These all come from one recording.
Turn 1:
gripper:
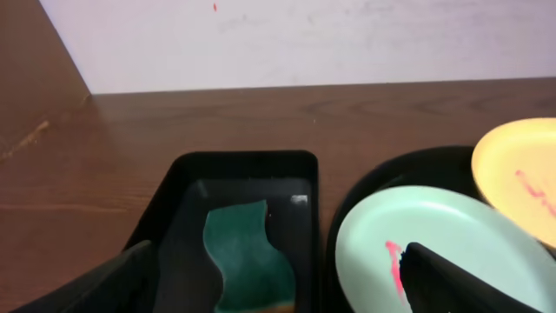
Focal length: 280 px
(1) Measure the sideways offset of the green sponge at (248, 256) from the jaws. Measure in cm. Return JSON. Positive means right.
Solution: {"right_cm": -2.9}
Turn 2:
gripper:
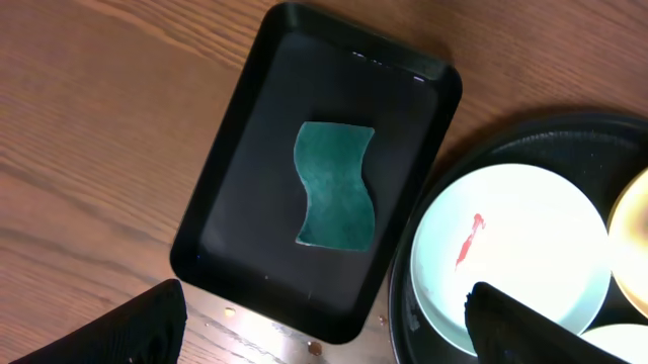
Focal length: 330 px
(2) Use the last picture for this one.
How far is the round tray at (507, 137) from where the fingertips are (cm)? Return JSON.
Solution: {"answer_cm": 28.5}
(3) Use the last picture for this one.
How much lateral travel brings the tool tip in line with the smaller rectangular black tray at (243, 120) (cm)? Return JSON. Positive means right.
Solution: {"right_cm": -8.2}
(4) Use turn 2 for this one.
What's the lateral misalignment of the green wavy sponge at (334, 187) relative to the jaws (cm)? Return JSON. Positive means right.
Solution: {"right_cm": 0.8}
